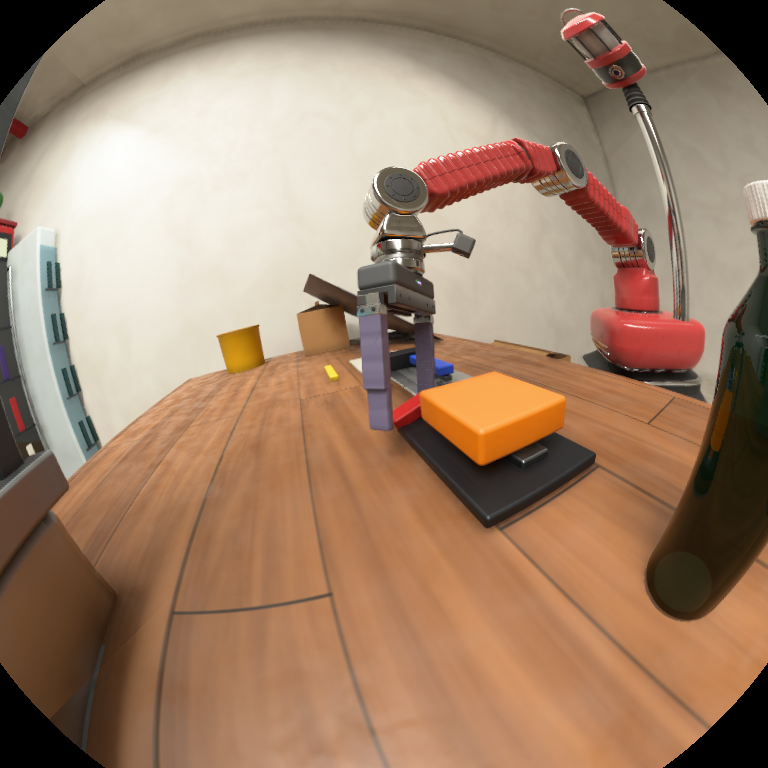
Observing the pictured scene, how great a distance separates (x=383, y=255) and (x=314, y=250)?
131.4 cm

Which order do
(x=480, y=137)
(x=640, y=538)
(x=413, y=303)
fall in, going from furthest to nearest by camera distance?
(x=480, y=137) > (x=413, y=303) > (x=640, y=538)

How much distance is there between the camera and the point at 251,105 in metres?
1.026

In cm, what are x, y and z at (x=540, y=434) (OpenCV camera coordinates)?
(14.4, 4.7, 23.4)

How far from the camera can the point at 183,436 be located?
454 millimetres

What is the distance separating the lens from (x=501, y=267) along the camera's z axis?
1803 mm

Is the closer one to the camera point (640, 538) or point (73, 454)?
point (640, 538)

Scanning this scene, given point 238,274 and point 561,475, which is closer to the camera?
point 561,475

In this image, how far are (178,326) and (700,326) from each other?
2.141 meters

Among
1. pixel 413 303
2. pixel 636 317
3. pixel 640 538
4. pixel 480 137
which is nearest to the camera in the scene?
pixel 640 538

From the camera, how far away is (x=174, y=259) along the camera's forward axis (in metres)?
1.185

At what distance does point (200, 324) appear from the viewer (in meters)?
1.331

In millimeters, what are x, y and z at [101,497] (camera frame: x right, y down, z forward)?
(-425, 171, 254)

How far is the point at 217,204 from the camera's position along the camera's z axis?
46.56 inches

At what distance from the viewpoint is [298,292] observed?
57.60 inches

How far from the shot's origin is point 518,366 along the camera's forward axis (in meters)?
0.551

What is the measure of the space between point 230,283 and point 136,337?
67.5 cm

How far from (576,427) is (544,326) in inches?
83.82

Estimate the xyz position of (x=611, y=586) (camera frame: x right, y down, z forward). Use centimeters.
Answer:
(14.2, 12.6, 10.5)

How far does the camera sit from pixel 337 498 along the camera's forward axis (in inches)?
10.04

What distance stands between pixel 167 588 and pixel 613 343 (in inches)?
34.75

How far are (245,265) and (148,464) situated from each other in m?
1.301

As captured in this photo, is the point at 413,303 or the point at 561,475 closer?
the point at 561,475
